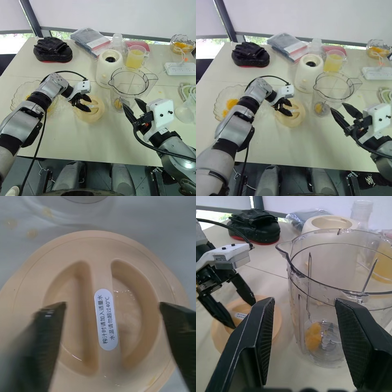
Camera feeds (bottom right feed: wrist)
range the surface at x=276, y=221 to the surface at x=224, y=329 (cm): 50.6
estimated depth of the surface at x=263, y=276 (cm): 42.7
the surface at x=276, y=221 to the surface at x=263, y=375 depth separation (cm): 56.4
dist the surface at x=263, y=375 to the surface at x=263, y=276 (cm): 37.6
3D dist the surface at x=215, y=286 to the surface at x=248, y=225 (cm): 39.9
nearest pick (the surface at x=215, y=286, the surface at x=267, y=314): surface at x=267, y=314
the surface at x=224, y=329 z distance from camera (cm): 26.7
